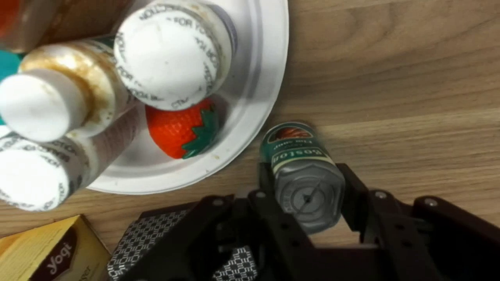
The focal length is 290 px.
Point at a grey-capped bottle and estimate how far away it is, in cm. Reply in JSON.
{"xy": [303, 175], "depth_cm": 15.1}
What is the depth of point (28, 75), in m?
0.101
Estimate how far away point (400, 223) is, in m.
0.099
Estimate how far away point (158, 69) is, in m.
0.110
